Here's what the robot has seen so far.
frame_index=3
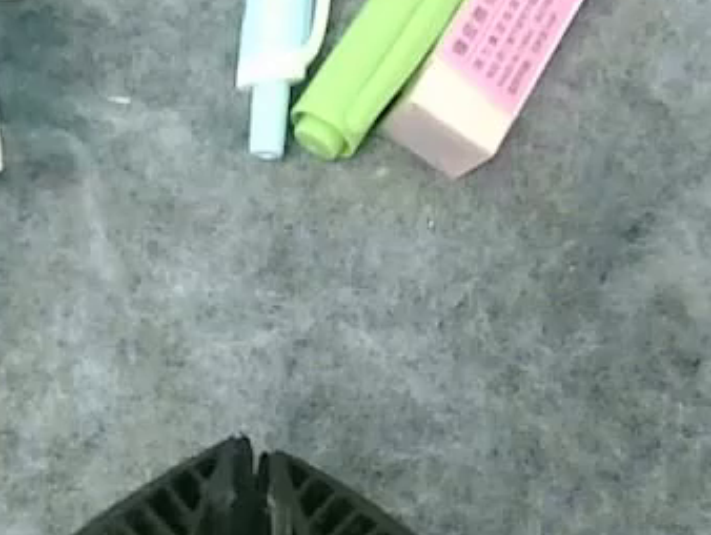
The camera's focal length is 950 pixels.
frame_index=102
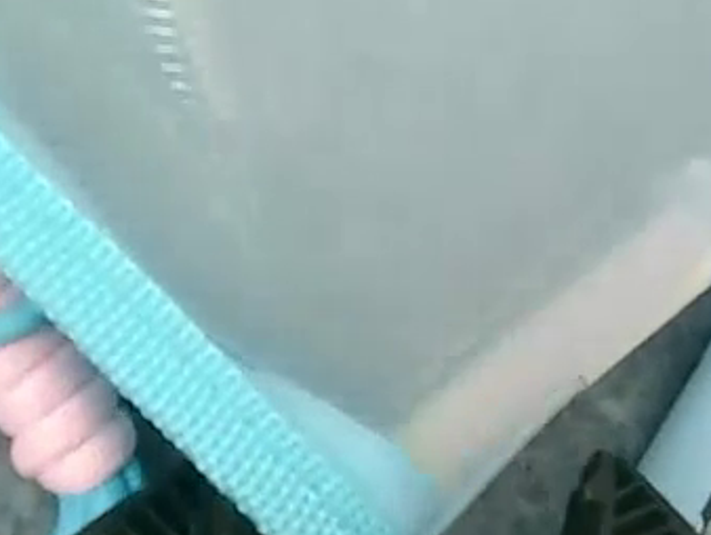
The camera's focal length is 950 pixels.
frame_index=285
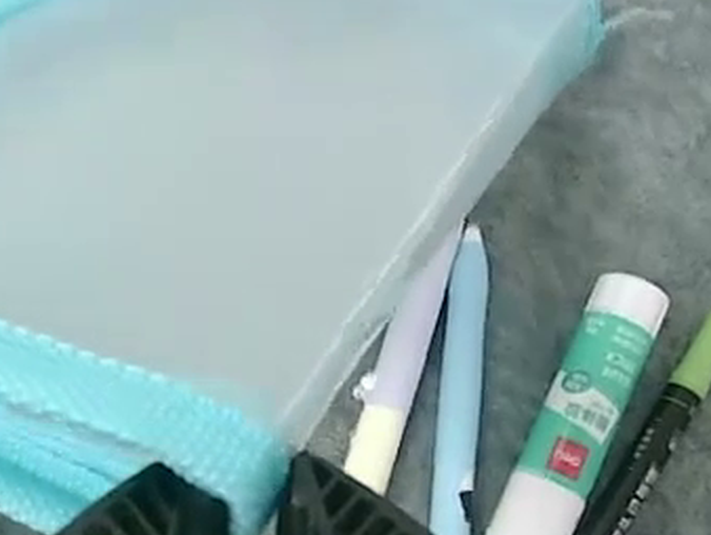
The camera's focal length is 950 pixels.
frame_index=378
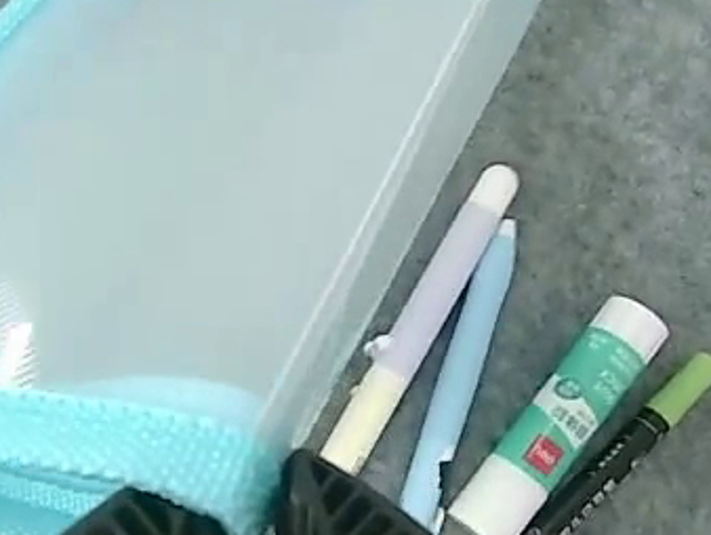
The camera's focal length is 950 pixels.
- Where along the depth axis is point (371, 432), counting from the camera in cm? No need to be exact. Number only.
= 26
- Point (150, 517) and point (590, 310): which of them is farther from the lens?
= point (590, 310)
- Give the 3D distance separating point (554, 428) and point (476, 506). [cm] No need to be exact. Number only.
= 3
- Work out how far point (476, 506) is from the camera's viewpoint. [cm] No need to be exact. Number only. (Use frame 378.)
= 26
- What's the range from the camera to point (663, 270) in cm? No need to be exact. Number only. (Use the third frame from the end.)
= 14
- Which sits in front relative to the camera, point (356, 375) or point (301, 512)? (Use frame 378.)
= point (301, 512)
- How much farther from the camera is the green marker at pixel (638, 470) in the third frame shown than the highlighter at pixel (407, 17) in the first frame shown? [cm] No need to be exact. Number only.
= 10
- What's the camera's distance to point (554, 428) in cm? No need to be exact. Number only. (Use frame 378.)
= 26
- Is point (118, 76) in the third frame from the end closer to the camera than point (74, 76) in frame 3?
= Yes
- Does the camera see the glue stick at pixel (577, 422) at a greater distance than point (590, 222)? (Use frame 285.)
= No
